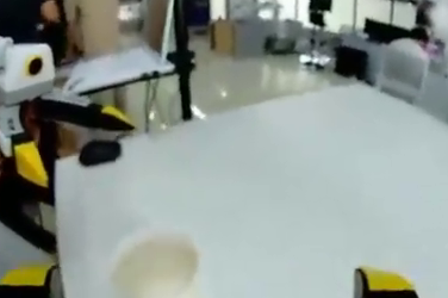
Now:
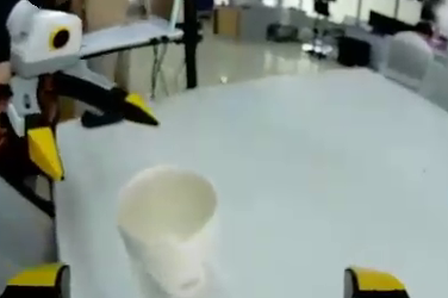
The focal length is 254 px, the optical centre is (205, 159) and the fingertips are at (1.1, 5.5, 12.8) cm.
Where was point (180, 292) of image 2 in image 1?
out of view
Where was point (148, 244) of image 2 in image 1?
[143, 295]
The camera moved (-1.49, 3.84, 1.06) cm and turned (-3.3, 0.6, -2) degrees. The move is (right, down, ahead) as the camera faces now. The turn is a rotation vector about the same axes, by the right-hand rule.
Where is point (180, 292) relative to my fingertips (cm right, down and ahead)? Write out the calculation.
Match in image 1: out of view, so can't triangulate
Estimated depth: about 20.4 cm
Right of the camera: about -2.2 cm
Down from the camera: about 12.0 cm
From the fingertips = (right, down, depth) - fingertips = (-2.2, 12.0, 20.4) - (1.1, 5.5, 12.8) = (-3.3, 6.5, 7.6) cm
Would closing now pinch that exact spot? no
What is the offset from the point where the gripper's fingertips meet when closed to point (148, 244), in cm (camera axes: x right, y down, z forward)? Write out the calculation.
Match in image 1: (143, 295)
Lens distortion: too large to triangulate
Estimated depth: about 14.5 cm
Right of the camera: about -3.5 cm
Down from the camera: about 5.2 cm
From the fingertips = (right, down, depth) - fingertips = (-3.5, 5.2, 14.5) - (1.1, 5.5, 12.8) = (-4.6, -0.3, 1.7) cm
Would closing now pinch that exact spot? no
